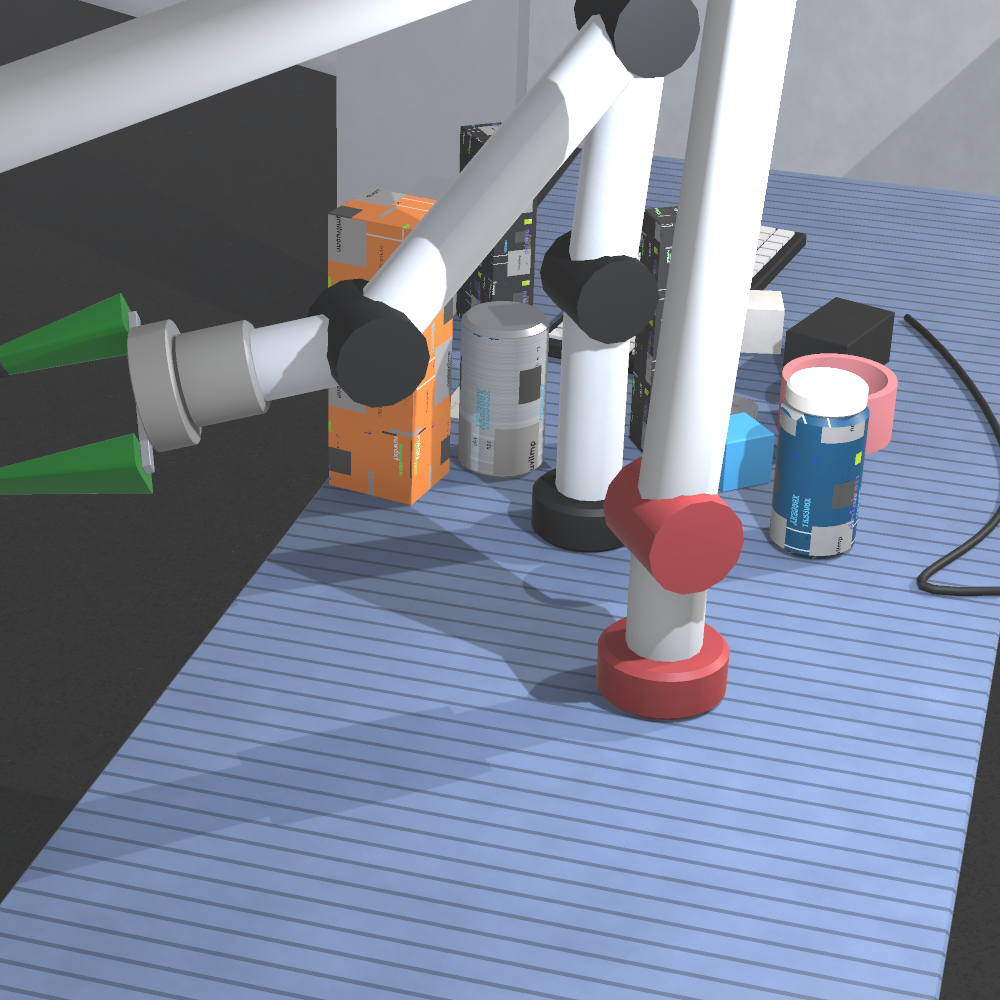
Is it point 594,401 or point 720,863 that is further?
point 594,401

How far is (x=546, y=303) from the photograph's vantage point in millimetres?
2080

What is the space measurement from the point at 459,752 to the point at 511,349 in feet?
1.278

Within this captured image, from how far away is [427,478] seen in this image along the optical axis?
173.9 cm

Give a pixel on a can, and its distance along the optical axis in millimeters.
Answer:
(503, 389), 1729 millimeters

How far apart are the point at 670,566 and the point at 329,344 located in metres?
0.254

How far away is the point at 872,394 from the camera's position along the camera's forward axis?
1.810 meters

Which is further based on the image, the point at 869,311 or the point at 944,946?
the point at 869,311

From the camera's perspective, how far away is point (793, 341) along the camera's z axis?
192.3 cm

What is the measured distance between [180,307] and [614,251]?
9.596ft

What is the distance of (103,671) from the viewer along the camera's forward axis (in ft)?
10.646

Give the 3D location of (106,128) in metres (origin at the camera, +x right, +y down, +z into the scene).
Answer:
(-0.199, -0.188, 1.172)

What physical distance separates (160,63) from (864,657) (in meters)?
0.652

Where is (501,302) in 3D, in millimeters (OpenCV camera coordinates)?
(1, -150, 1760)

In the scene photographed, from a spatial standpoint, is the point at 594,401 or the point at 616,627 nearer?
the point at 616,627

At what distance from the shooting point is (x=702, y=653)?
147.9cm

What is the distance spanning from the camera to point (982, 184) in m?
4.664

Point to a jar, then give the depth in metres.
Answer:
[819,462], 1.627 metres

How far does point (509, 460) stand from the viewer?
5.764 feet
